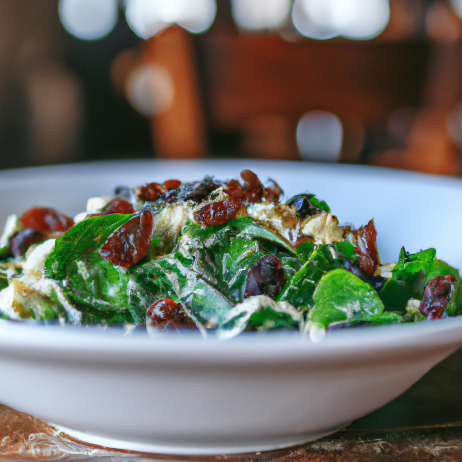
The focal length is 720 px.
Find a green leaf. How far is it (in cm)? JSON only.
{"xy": [244, 232], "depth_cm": 23.4}
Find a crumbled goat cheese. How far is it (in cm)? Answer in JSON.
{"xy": [277, 219], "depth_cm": 24.3}
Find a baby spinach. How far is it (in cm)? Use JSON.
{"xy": [344, 299], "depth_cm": 20.9}
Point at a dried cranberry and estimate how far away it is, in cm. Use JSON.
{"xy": [129, 241], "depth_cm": 22.4}
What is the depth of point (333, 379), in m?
0.181
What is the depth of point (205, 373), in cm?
17.2
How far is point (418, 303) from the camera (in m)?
0.225
